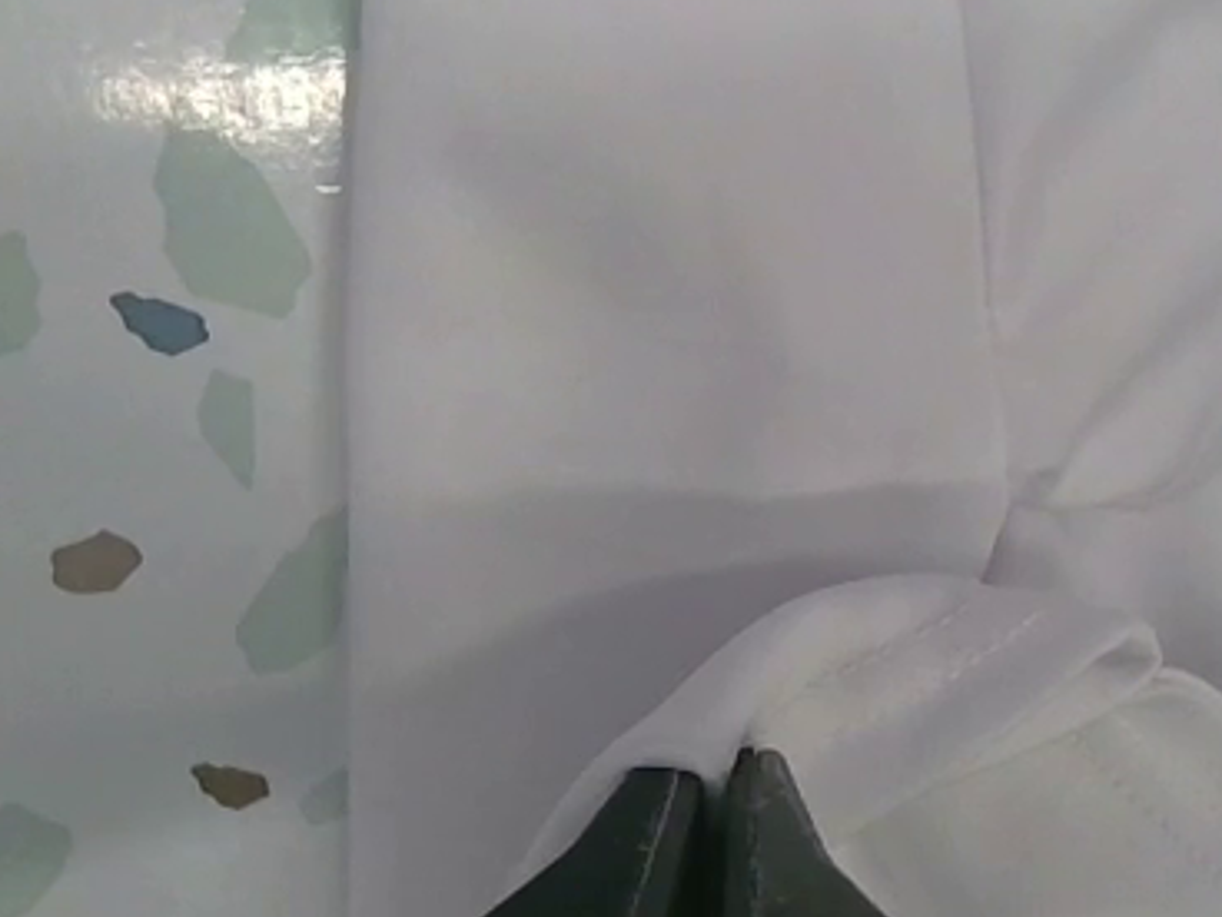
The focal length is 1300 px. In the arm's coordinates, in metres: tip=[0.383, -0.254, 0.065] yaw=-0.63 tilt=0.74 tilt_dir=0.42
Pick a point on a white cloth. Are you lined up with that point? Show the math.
White cloth: pixel (881, 171)
Spot straight below the gripper: (604, 665)
Gap right in the picture ≈ 0.041 m
Gap up in the picture ≈ 0.069 m
Picture right, in the arm's axes = (cos(yaw), sin(yaw)) = (cos(-0.63), sin(-0.63)) = (0.808, -0.589)
Picture up, in the arm's axes = (-sin(yaw), cos(yaw)) = (0.589, 0.808)
Move = gap right × picture right + gap up × picture up = 0.041 × (0.808, -0.589) + 0.069 × (0.589, 0.808) = (0.074, 0.032) m
Target = tip + move = (0.383, -0.254) + (0.074, 0.032) = (0.457, -0.222) m
Distance to move = √(0.074² + 0.032²) = 0.081 m
Lined up (within 0.02 m)? 0.081 ≥ 0.02, so no
